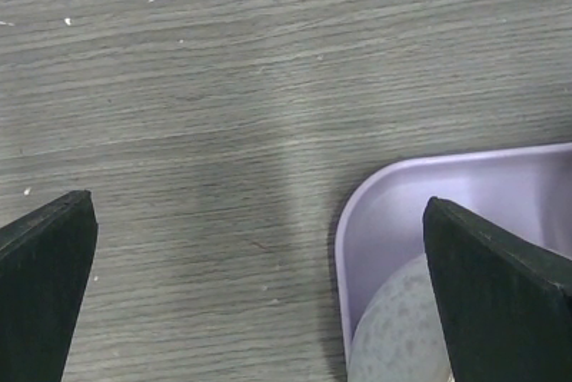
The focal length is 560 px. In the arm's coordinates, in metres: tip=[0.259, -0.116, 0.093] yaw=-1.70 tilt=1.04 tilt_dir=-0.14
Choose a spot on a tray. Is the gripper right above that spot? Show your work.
Tray: at (538, 191)
Spot straight below the gripper: (255, 214)
Offset right in the picture ≈ 0.114 m
Offset up in the picture ≈ 0.010 m
Picture right, in the arm's axes = (cos(yaw), sin(yaw)) = (cos(-1.70), sin(-1.70)) = (-0.129, -0.992)
Picture up, in the arm's axes = (-sin(yaw), cos(yaw)) = (0.992, -0.129)
Move = offset right * picture right + offset up * picture up = 0.114 * (-0.129, -0.992) + 0.010 * (0.992, -0.129) = (-0.005, -0.114) m
New position = tip + move = (0.259, -0.116) + (-0.005, -0.114) = (0.254, -0.230) m
Length of the move = sqrt((-0.005)^2 + (-0.114)^2) = 0.114 m
Lined up (within 0.02 m)? 0.114 >= 0.02, so no
